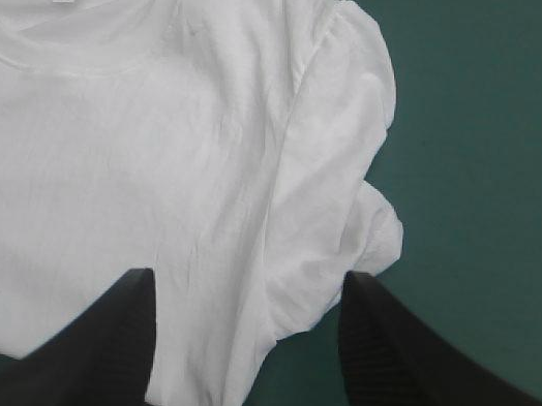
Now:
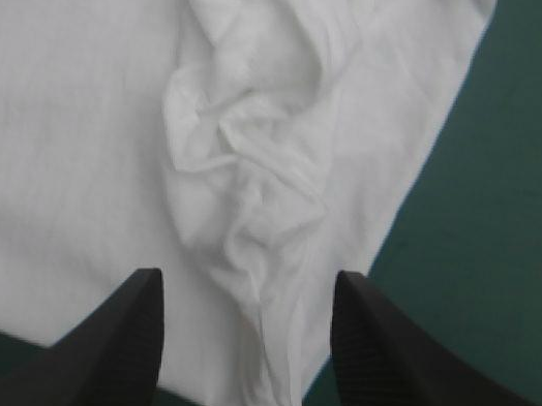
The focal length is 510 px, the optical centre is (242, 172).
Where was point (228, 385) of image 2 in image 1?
[181, 387]
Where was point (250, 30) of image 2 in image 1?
[193, 127]
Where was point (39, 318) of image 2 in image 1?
[41, 342]
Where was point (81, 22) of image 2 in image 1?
[83, 129]
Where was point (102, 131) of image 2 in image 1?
[94, 199]
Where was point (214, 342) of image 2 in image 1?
[171, 352]
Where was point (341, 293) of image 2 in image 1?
on the gripper
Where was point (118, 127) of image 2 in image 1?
[105, 196]
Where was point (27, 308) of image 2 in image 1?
[33, 334]
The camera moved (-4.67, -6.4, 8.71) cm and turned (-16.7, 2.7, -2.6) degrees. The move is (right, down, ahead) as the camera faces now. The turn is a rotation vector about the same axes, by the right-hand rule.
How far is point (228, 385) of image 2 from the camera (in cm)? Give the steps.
In image 1: (181, 387)
Lens distortion: small
Corrected for the turn = (181, 387) rotated by (16.7, -2.7, 2.6) degrees = (156, 225)
Parallax in y = 225 - 385 = -160 px
Pixels from centre = 225 - 172 = 53 px
Depth = (focal length * move down - pixels from centre * move ahead) / parallax = (510 * (-6.4) - 53 * 8.71) / (-160) = (-3264 - 461.63) / (-160) = -3725.63 / (-160) = 23.3 cm
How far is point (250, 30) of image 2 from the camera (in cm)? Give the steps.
In image 1: (193, 127)
Lens distortion: small
Corrected for the turn = (193, 127) rotated by (16.7, -2.7, 2.6) degrees = (170, -35)
Parallax in x = 170 - 250 = -80 px
Pixels from centre = 170 - 242 = -72 px
Depth = (focal length * move right - pixels from centre * move ahead) / parallax = (510 * (-4.67) - (-72) * 8.71) / (-80) = (-2381.7 - (-627.12)) / (-80) = -1754.58 / (-80) = 21.9 cm
